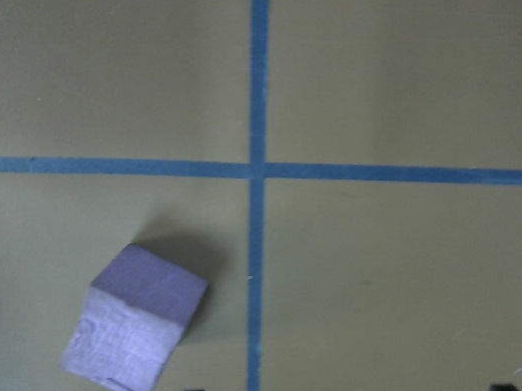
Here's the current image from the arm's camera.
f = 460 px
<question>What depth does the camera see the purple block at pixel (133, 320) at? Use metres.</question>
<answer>It's about 0.255 metres away.</answer>
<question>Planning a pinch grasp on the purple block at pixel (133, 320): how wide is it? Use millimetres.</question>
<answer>Maybe 56 millimetres.</answer>
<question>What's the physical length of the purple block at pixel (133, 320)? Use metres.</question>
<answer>0.083 metres, roughly.</answer>
